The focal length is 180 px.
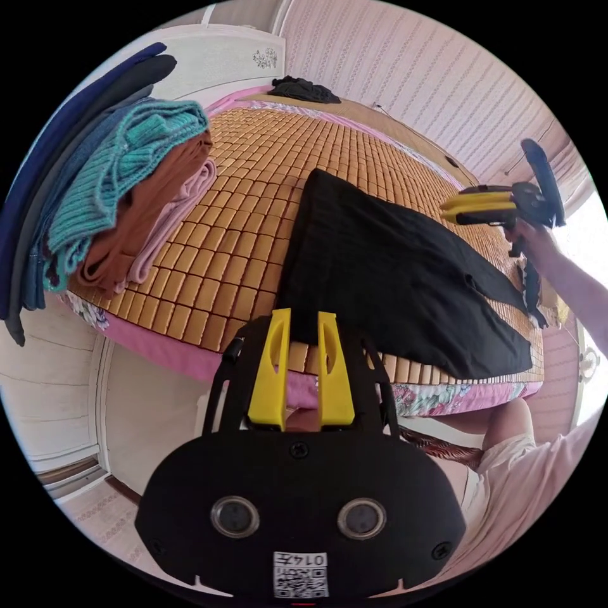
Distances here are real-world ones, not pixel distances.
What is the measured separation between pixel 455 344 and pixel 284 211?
0.360 m

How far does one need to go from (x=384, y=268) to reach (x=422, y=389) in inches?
7.49

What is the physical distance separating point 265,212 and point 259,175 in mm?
107

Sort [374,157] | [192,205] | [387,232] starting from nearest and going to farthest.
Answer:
1. [192,205]
2. [387,232]
3. [374,157]

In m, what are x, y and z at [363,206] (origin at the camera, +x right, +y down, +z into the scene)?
(0.101, -0.178, 0.270)

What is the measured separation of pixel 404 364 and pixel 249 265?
0.791ft

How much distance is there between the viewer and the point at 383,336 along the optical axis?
0.707 feet

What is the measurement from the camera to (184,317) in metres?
0.179

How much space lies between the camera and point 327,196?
26.3 cm

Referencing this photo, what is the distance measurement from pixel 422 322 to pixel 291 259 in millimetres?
211

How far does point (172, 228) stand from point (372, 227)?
0.996 ft

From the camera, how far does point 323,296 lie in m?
0.212

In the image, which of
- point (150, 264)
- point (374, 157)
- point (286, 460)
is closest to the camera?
point (286, 460)

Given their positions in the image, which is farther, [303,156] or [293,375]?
[303,156]

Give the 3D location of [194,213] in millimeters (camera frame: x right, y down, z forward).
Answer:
(-170, -146, 217)

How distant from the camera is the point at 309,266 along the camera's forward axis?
21.9cm

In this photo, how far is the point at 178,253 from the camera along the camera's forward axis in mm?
196

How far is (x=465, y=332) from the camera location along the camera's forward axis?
0.256 meters

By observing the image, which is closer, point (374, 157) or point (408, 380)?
point (408, 380)

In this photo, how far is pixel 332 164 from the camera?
1.058 ft

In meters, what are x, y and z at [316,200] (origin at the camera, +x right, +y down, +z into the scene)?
(0.018, -0.175, 0.256)

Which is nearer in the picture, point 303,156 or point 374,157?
point 303,156

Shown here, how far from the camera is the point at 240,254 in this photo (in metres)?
0.215
